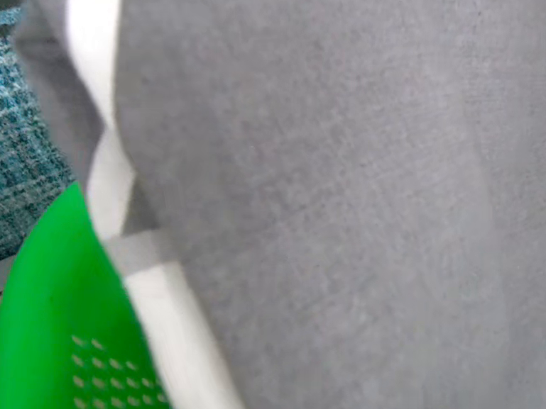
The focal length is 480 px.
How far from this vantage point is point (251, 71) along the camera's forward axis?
0.078 m

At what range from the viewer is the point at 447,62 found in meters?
0.108

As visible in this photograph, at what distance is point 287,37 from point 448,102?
4.6 cm

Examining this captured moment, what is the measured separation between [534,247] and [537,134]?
3.1 centimetres

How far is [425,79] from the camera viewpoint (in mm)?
99

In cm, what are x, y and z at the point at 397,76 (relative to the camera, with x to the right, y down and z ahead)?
(2.5, -2.4, 9.3)

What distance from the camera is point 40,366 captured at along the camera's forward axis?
0.157 m

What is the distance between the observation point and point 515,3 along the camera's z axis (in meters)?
0.126

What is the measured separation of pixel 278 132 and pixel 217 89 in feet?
0.036

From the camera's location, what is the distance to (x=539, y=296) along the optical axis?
0.126 meters

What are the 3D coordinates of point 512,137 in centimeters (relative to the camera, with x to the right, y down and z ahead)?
(6.8, -1.8, 12.4)

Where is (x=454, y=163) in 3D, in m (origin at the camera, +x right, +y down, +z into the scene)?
(0.043, -0.009, 0.106)

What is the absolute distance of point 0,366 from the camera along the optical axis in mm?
151

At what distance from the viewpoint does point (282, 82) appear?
8.0 centimetres

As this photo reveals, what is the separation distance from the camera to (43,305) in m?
0.167

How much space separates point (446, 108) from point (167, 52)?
0.209 ft
